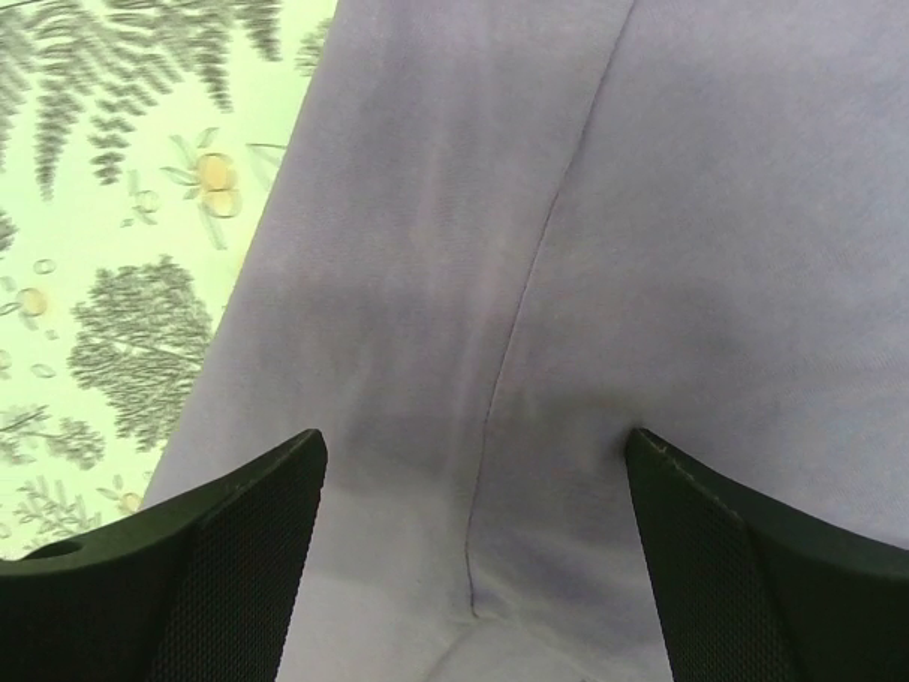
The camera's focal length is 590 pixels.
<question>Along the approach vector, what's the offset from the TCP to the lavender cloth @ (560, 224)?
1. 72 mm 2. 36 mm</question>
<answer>2</answer>
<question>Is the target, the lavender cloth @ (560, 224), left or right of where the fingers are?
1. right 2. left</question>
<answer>1</answer>
